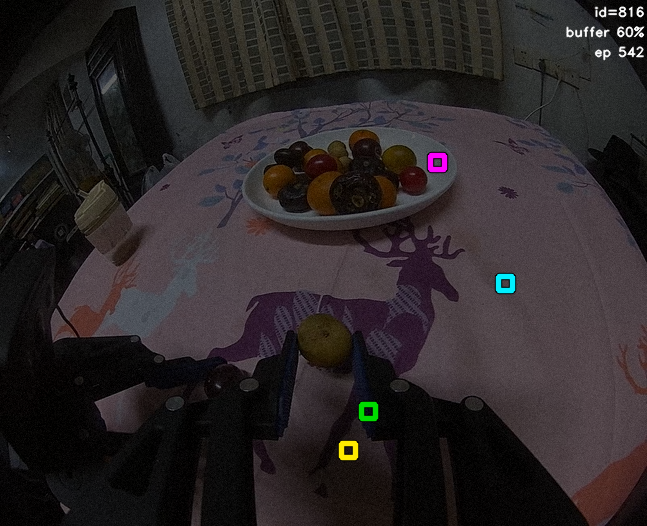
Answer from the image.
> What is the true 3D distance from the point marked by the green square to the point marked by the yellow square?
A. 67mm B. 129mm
A. 67mm
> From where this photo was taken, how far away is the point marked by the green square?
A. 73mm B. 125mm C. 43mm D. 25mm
A. 73mm
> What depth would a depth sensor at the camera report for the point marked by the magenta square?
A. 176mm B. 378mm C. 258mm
C. 258mm
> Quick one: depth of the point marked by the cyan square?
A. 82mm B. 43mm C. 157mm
C. 157mm
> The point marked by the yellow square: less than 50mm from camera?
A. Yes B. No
B. No
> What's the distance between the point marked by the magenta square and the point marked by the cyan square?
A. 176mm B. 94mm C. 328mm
A. 176mm
